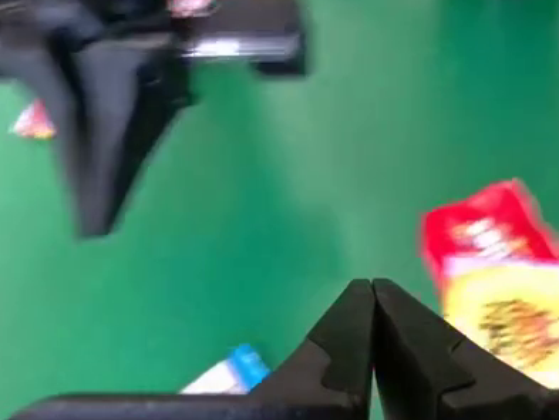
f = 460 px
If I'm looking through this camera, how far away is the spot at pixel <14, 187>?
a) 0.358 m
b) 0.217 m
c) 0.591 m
a
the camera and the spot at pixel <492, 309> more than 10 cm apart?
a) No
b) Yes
b
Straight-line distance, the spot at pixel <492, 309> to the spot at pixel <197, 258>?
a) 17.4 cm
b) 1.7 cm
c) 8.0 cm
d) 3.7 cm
a
